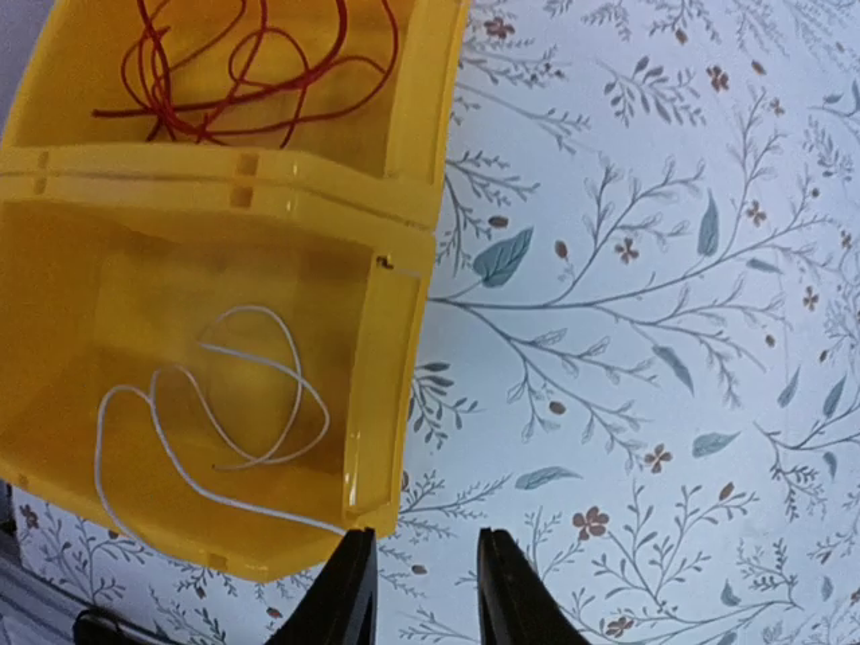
Operator: Does the yellow three-compartment bin seen at [132, 241] appear on the left or right relative to the tool tip?
Robot: left
Operator: Report the yellow three-compartment bin seen at [132, 241]'s offset above or below the gripper's aim line in the gripper's own frame. (in cm) A rough figure will do.
Robot: up: 4
Operator: Forward gap along the gripper's axis between gripper tips and the yellow three-compartment bin seen at [132, 241] (cm)? A rough figure will do.
Robot: 13
